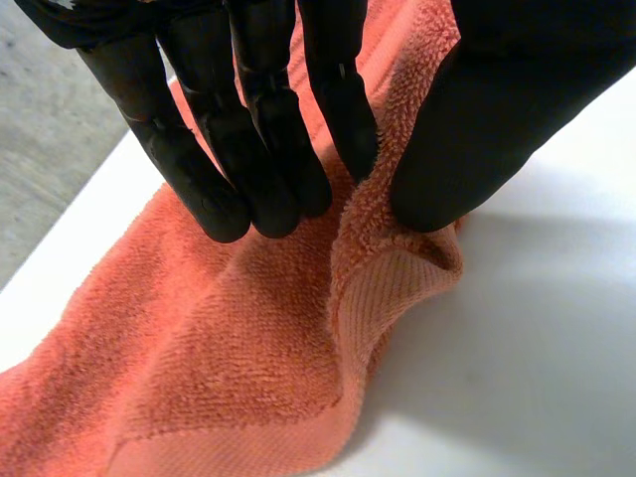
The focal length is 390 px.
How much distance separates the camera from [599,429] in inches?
3.69

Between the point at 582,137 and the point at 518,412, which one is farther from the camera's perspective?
the point at 582,137

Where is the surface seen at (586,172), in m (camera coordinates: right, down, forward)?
(0.088, -0.023, 0.127)

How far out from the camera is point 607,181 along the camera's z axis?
0.122 meters

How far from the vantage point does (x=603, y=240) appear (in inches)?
4.49

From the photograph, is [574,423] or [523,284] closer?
[574,423]

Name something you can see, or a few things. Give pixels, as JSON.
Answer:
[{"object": "towel", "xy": [397, 268]}]

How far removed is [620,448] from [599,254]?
52mm

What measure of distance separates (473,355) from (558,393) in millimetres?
23

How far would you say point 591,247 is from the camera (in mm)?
115

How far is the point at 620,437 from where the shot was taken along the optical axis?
0.090 m

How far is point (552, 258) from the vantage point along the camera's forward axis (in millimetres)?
119

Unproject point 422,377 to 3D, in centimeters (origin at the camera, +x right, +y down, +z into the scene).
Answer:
(3.2, 4.2, 12.2)

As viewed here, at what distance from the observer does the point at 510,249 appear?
12.7cm

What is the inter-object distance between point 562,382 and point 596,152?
7.7 cm

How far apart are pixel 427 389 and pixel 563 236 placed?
2.51 inches

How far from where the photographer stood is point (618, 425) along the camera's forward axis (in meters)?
0.092
